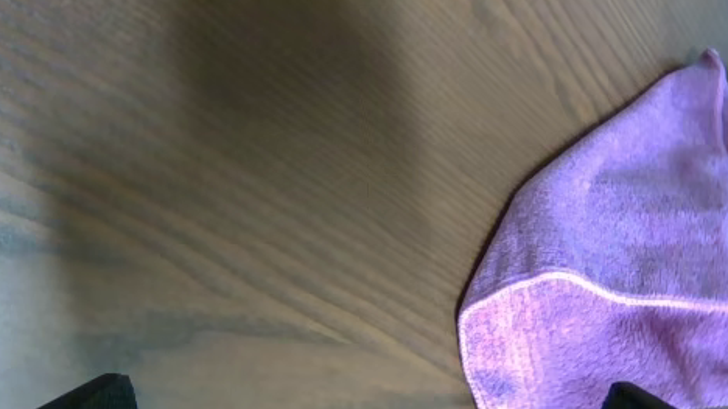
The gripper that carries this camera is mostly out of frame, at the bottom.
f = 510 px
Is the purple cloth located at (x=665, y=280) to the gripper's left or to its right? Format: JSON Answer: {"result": "right"}
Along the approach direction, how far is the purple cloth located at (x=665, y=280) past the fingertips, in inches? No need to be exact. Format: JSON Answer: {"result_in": 8}
